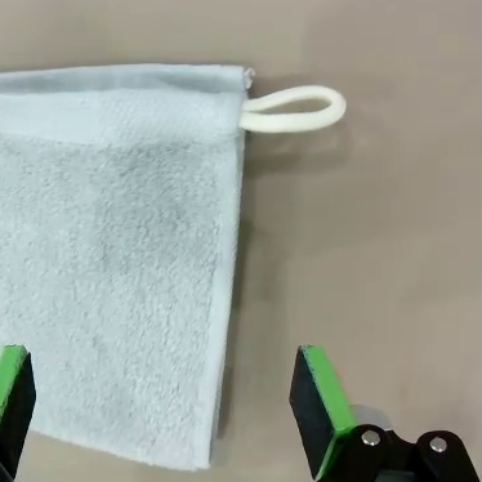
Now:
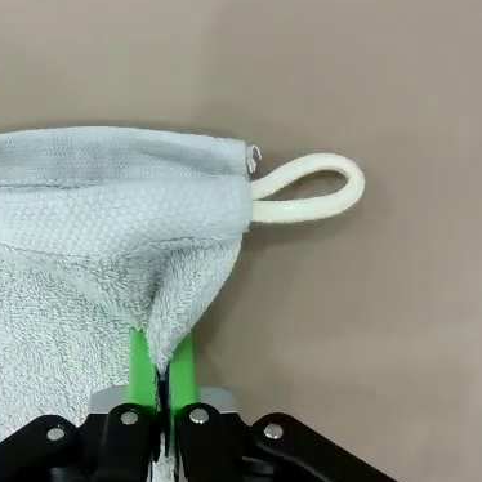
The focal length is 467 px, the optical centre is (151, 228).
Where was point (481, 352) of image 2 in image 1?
[453, 299]
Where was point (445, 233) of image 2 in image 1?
[416, 179]
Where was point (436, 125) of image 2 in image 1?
[409, 85]
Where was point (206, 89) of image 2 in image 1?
[223, 42]
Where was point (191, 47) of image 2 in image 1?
[214, 10]
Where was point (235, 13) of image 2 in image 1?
out of view
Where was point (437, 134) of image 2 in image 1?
[410, 92]
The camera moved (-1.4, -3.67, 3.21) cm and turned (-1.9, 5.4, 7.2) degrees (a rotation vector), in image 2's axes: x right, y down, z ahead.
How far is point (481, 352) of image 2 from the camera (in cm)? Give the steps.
Match in image 1: (453, 299)
Lens distortion: too large to triangulate
Estimated depth ~ 13.7 cm
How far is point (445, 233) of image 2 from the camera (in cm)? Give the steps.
Match in image 1: (416, 179)
Lens distortion: too large to triangulate
Estimated depth ~ 13.0 cm
